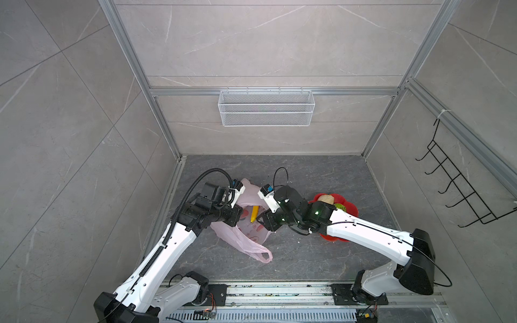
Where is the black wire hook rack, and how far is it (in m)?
(485, 215), 0.594 m
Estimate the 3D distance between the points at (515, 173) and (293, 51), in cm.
79.2
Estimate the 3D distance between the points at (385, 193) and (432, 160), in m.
0.366
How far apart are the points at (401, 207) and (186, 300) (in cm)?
101.2
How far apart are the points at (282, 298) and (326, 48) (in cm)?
101.1
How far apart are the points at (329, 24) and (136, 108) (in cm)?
85.9
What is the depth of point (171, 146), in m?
1.184
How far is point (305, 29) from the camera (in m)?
0.751
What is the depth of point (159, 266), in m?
0.420
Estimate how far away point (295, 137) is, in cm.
116.5
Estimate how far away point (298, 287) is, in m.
0.778
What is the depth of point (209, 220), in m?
0.533
